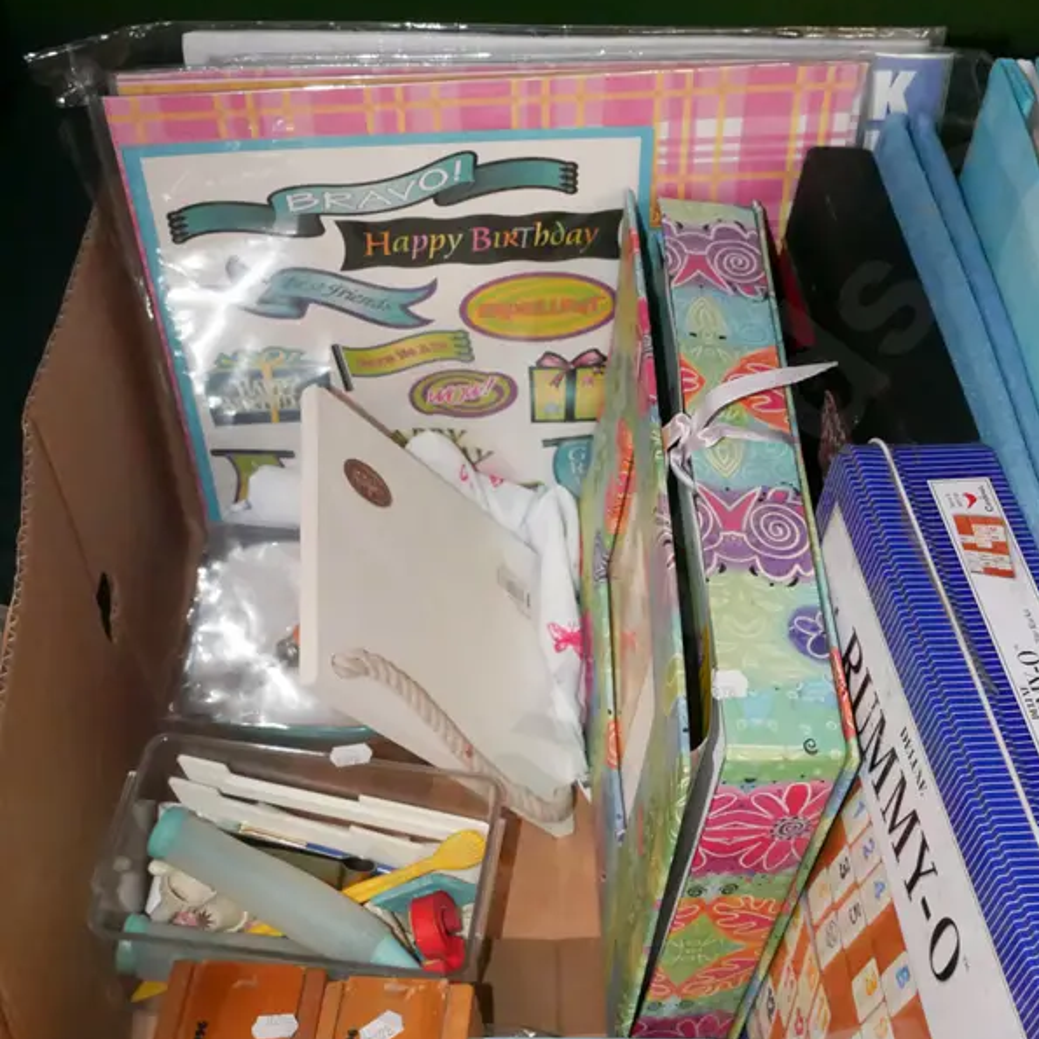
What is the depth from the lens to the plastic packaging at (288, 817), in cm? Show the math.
Edges: (107, 845), (492, 897)
Real size across the line of sight: about 17.3 cm
Apparent size = sqrt((492 - 107)^2 + (897 - 845)^2) = 388 px
Focal length: about 1760 px
Distance from the camera = focal length * real size / apparent size = 1760 * 17.3 / 388 = 78.5 cm
